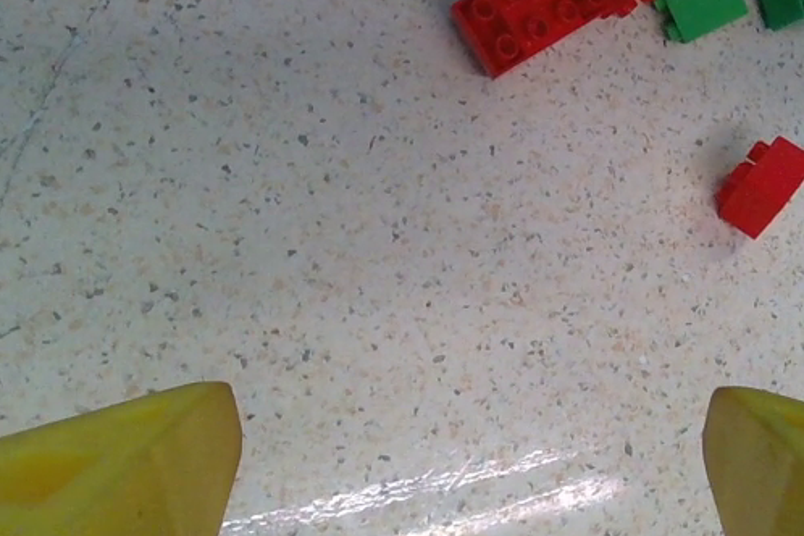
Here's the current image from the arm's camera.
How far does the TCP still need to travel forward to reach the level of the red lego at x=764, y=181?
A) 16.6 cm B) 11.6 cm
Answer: A
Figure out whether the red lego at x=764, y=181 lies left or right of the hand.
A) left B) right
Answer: B
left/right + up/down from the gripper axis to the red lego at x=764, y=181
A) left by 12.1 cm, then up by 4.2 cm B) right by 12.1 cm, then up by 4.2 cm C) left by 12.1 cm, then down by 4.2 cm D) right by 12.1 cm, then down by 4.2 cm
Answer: D
